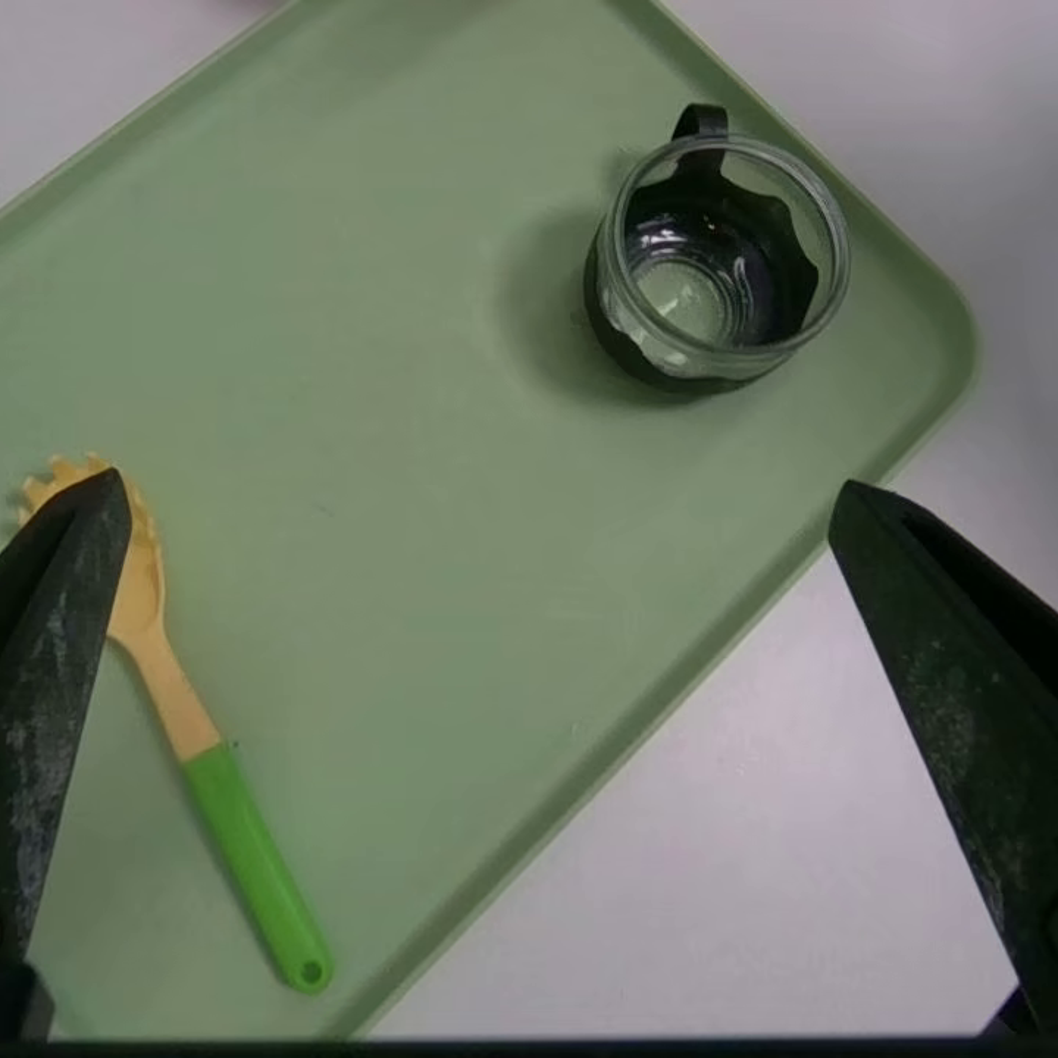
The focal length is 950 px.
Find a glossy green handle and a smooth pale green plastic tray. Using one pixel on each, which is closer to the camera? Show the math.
Glossy green handle: at (202, 748), depth ≈ 28.0 cm
Smooth pale green plastic tray: at (376, 177), depth ≈ 33.8 cm
Compare the depths: 28.0 < 33.8
Answer: glossy green handle
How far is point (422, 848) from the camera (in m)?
0.292
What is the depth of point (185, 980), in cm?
27.8
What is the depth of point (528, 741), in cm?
30.2
